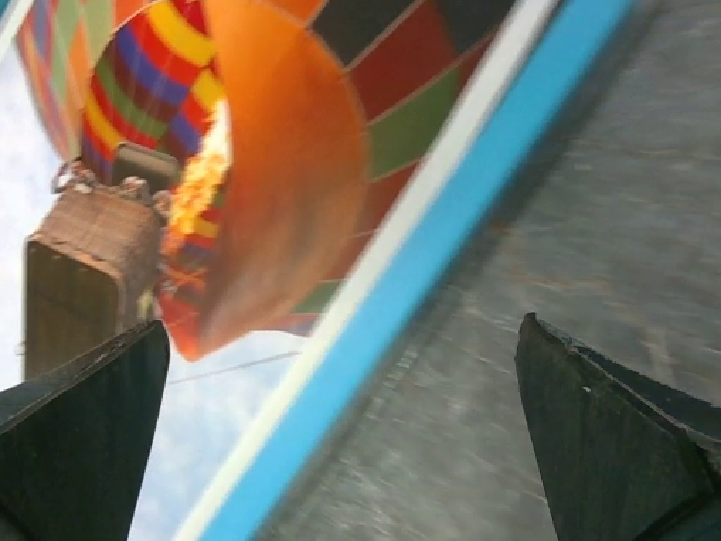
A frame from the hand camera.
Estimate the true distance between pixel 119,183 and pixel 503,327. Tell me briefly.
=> Close to 0.221 m.
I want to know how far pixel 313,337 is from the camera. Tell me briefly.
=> Approximately 0.298 m.
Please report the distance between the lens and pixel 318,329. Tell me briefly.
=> Around 0.298 m.
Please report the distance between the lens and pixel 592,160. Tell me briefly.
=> I'd say 0.269 m.
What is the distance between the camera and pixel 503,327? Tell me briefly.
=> It's 0.277 m away.
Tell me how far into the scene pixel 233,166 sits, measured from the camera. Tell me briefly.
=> Close to 0.317 m.
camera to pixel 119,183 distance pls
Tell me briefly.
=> Close to 0.338 m.
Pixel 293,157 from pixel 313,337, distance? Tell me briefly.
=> Roughly 0.090 m in a straight line.
